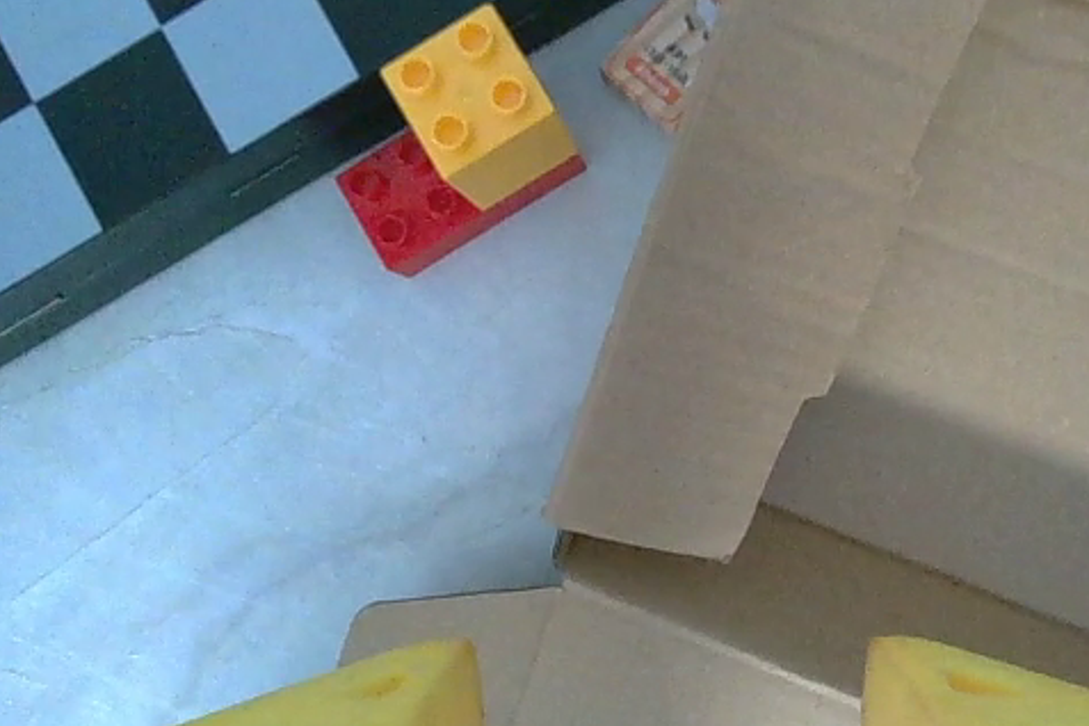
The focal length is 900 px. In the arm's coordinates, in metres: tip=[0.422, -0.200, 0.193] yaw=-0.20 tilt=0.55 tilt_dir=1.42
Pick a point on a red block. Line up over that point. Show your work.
Red block: pixel (412, 213)
Going straight down, the gripper lands at: (683, 543)
Gap right in the image ≈ -0.076 m
Gap up in the image ≈ 0.089 m
Image right, in the arm's axes = (cos(yaw), sin(yaw)) = (cos(-0.20), sin(-0.20)) = (0.980, -0.199)
Image up, in the arm's axes = (-sin(yaw), cos(yaw)) = (0.199, 0.980)
Move = gap right · image right + gap up · image up = -0.076 · (0.980, -0.199) + 0.089 · (0.199, 0.980) = (-0.057, 0.102) m
Goal = tip + move = (0.422, -0.200) + (-0.057, 0.102) = (0.365, -0.098) m
Distance to move = √((-0.057)² + 0.102²) = 0.117 m
Lined up already (within 0.02 m)? 0.117 ≥ 0.02, so no
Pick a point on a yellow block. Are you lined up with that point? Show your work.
Yellow block: pixel (466, 92)
Going straight down, the gripper lands at: (683, 543)
Gap right in the image ≈ -0.050 m
Gap up in the image ≈ 0.108 m
Image right, in the arm's axes = (cos(yaw), sin(yaw)) = (cos(-0.20), sin(-0.20)) = (0.980, -0.199)
Image up, in the arm's axes = (-sin(yaw), cos(yaw)) = (0.199, 0.980)
Move = gap right · image right + gap up · image up = -0.050 · (0.980, -0.199) + 0.108 · (0.199, 0.980) = (-0.028, 0.116) m
Goal = tip + move = (0.422, -0.200) + (-0.028, 0.116) = (0.394, -0.084) m
Distance to move = √((-0.028)² + 0.116²) = 0.119 m
Lined up (within 0.02 m)? 0.119 ≥ 0.02, so no
